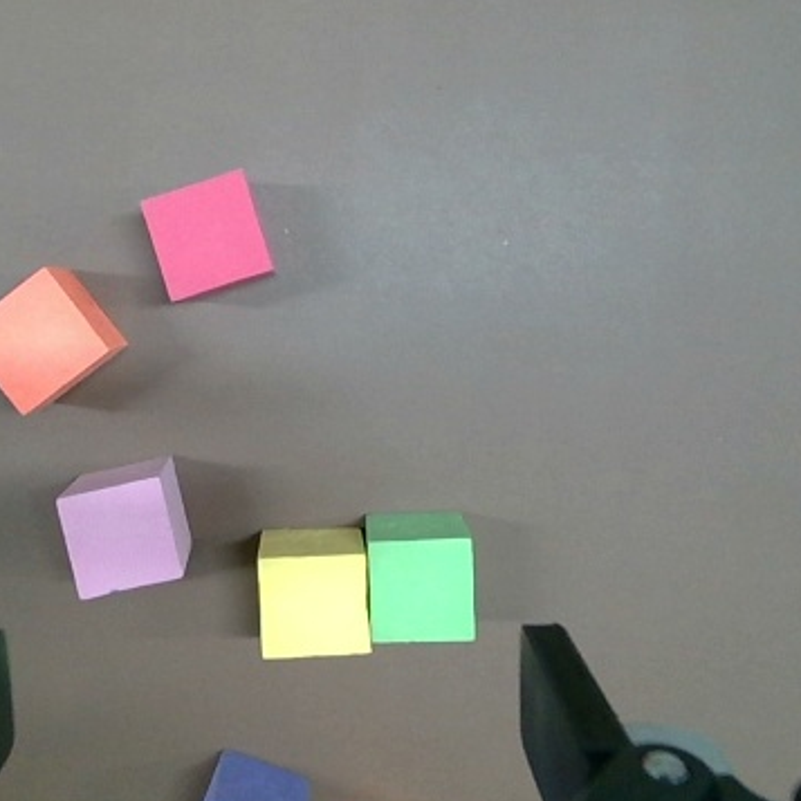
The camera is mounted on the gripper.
Q1. quick one: does the orange block @ column 45, row 335 move right or left to get to the green cube @ column 420, row 553?
A1. Right

Q2. To bring the green cube @ column 420, row 553 over to the orange block @ column 45, row 335, does the robot need to move it down or up in the image?
A2. Up

Q3. Will moving the gripper forward by 0.8 m overshoot the orange block @ column 45, row 335 at the fingertips? Answer yes or no.
A3. Yes

